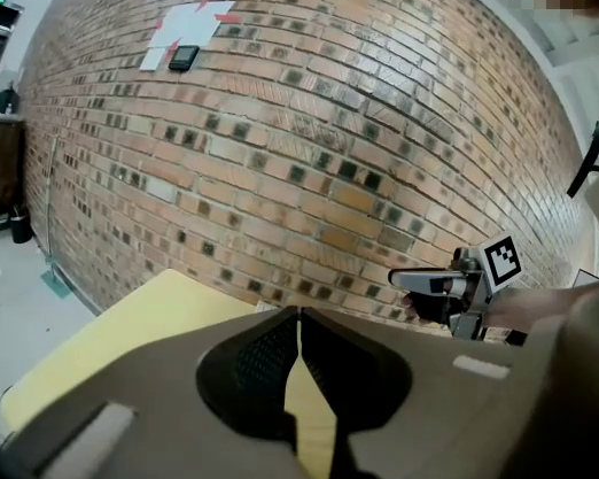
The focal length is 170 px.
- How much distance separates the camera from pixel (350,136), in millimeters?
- 394 mm
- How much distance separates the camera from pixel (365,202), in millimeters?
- 448 mm
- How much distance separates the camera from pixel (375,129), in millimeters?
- 385 mm
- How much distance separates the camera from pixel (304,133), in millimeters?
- 396 mm
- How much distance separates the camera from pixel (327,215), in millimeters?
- 462 mm
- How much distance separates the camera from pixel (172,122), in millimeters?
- 380 mm
